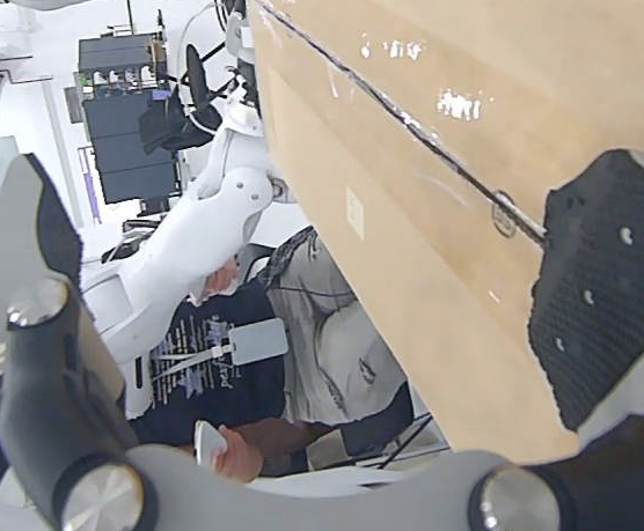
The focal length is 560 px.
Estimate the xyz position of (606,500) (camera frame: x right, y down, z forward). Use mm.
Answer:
(30, 25, 64)

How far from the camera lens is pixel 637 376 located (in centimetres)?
7.6

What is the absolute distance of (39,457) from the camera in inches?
2.80

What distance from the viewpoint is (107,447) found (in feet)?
0.24

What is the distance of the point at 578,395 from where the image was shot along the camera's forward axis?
0.09m

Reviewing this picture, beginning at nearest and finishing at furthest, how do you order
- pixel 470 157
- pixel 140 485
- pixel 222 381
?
pixel 140 485 < pixel 470 157 < pixel 222 381

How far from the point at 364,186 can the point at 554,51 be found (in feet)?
0.42

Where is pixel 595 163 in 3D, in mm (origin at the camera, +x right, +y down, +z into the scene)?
(43, -15, 85)

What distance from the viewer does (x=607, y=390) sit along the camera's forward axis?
81 millimetres

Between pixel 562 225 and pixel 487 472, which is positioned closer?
pixel 487 472

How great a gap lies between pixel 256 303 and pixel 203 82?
2383mm

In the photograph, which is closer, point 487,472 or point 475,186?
point 487,472

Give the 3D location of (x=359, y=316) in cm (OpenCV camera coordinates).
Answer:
(6.6, 9.1, 107.4)

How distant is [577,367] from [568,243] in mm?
19

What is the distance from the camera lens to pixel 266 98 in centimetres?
33.3

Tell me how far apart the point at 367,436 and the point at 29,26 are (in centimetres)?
592.7

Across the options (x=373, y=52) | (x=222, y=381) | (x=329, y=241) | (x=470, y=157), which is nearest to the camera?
(x=470, y=157)

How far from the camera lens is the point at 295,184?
0.33 metres

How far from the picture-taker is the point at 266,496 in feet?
0.22

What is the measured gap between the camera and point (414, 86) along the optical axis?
16.1 cm

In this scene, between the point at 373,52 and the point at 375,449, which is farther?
the point at 375,449

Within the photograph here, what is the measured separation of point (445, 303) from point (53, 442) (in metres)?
0.14

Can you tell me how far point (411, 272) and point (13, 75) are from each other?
6679 mm
